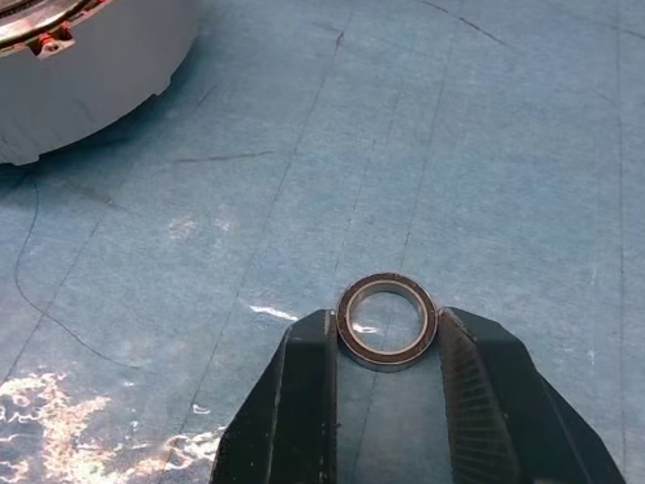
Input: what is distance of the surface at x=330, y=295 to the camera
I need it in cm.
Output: 11.4 cm, roughly.
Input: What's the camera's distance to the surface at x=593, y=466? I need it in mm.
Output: 61 mm from the camera.
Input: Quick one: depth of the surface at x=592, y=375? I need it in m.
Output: Maybe 0.104 m.
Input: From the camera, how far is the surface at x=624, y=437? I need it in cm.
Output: Its depth is about 9.8 cm.
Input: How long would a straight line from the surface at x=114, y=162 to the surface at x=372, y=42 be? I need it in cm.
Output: Roughly 8.2 cm in a straight line.
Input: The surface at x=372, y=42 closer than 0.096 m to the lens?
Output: no
